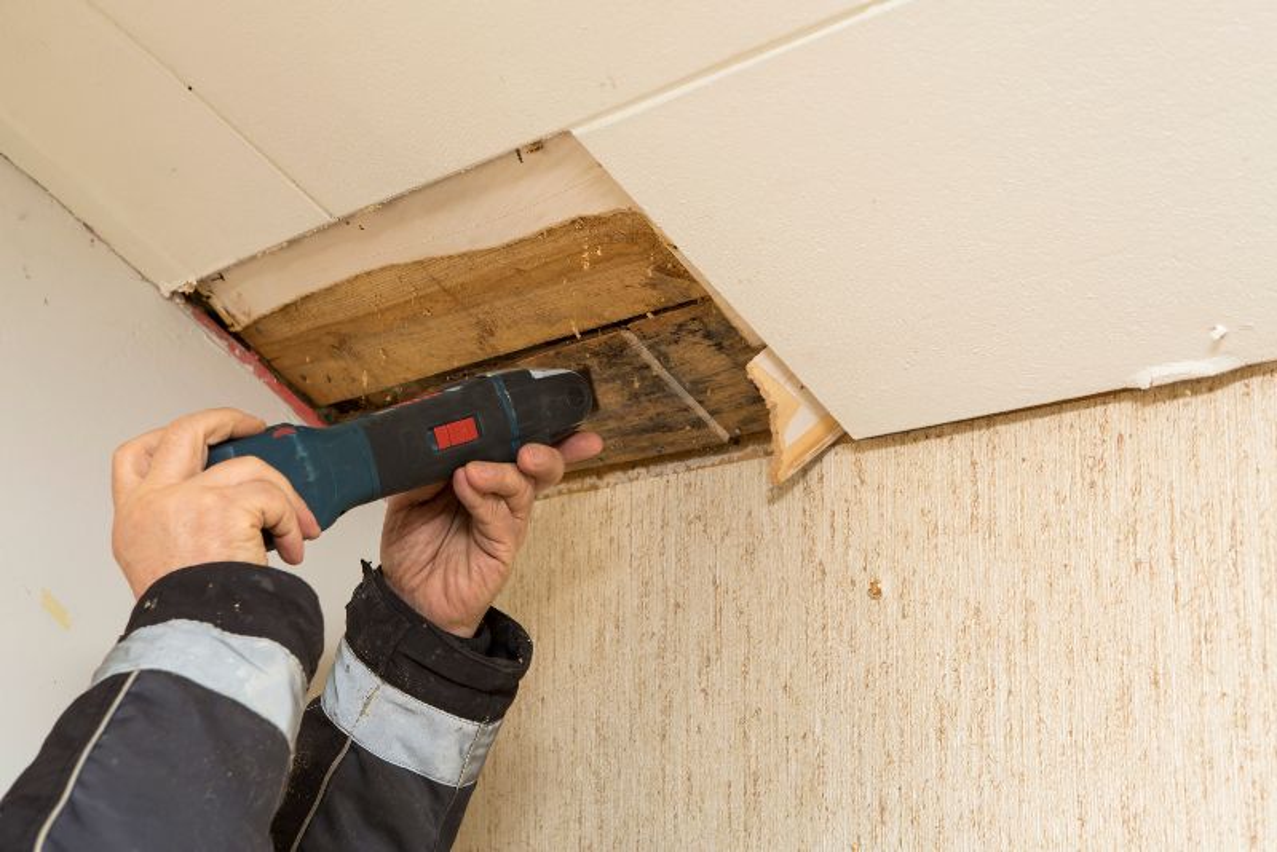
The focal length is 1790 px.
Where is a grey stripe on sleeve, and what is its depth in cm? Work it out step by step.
Location: (219, 667)
Edges: (120, 642), (305, 693)
Span in the image = sqrt((305 - 120)^2 + (693 - 642)^2) = 192 px
True span: about 12.8 cm
Distance from the camera = focal length * true span / span in the image = 1790 * 12.8 / 192 = 119.3 cm
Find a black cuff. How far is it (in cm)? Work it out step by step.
Location: (240, 605)
Edges: (147, 589), (323, 621)
Span in the image = sqrt((323 - 147)^2 + (621 - 589)^2) = 179 px
True span: about 12.2 cm
Distance from the camera = focal length * true span / span in the image = 1790 * 12.2 / 179 = 122.0 cm
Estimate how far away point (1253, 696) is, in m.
1.271
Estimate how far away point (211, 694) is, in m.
1.188
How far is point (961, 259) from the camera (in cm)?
133.1
